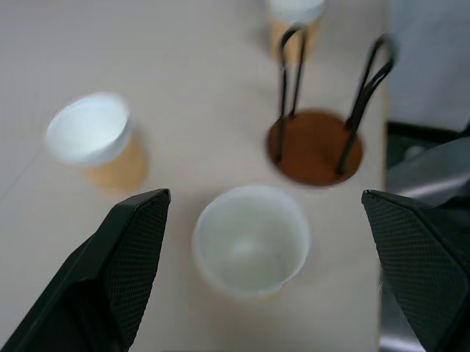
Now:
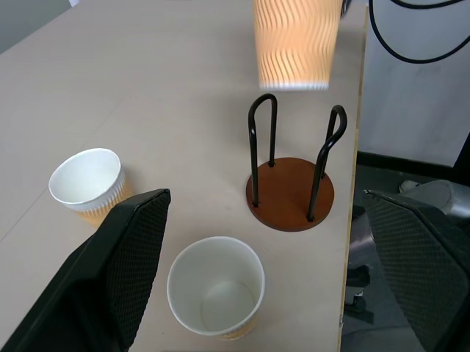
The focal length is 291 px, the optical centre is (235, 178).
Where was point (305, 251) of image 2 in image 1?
[335, 208]
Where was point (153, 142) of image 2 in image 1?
[159, 96]
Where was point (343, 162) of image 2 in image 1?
[372, 113]
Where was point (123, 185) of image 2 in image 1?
[130, 139]
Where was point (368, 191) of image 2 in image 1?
on the gripper
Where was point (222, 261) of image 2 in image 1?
[251, 218]
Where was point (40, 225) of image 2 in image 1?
[40, 188]
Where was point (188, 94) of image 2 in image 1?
[194, 44]
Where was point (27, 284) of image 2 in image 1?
[30, 251]
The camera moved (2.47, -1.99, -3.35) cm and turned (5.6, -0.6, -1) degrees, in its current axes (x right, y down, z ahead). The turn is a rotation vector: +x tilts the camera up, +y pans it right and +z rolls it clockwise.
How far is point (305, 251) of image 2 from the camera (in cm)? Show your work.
Same point in image 1: (335, 208)
Lens distortion: small
With the camera's turn undone = (335, 208) rotated by (-5.6, 0.6, 1) degrees = (339, 239)
Shift in x = 339 - 305 = 34 px
Pixels from centre = 339 - 235 = 104 px
Depth = (focal length * move right - pixels from centre * move ahead) / shift = (291 * 2.47 - 104 * (-3.35)) / 34 = (718.77 - (-348.4)) / 34 = 1067.17 / 34 = 31.4 cm
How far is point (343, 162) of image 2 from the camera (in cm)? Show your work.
Same point in image 1: (372, 113)
Lens distortion: small
With the camera's turn undone = (372, 113) rotated by (-5.6, 0.6, 1) degrees = (374, 144)
Shift in x = 374 - 343 = 31 px
Pixels from centre = 374 - 235 = 139 px
Depth = (focal length * move right - pixels from centre * move ahead) / shift = (291 * 2.47 - 139 * (-3.35)) / 31 = (718.77 - (-465.65)) / 31 = 1184.42 / 31 = 38.2 cm
